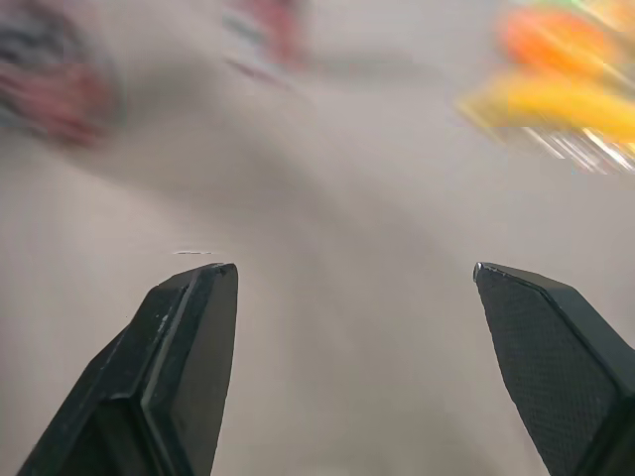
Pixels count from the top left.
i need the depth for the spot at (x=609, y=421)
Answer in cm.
5.8 cm
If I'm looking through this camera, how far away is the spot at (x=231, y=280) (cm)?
9.4 cm
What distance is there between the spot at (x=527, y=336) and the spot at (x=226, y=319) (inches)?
2.5 in
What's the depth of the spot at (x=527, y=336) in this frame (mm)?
79 mm
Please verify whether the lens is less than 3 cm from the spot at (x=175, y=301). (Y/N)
N
